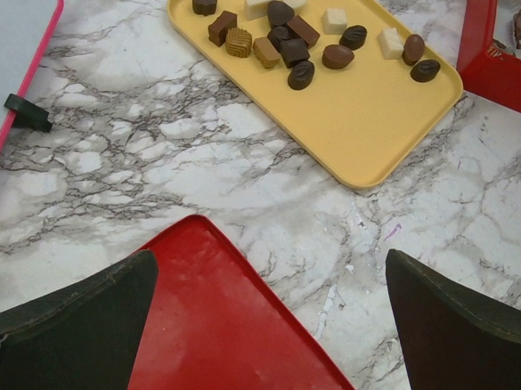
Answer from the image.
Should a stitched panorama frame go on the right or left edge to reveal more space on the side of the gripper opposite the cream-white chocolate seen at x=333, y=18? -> left
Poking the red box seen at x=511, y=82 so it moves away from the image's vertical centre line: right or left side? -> left
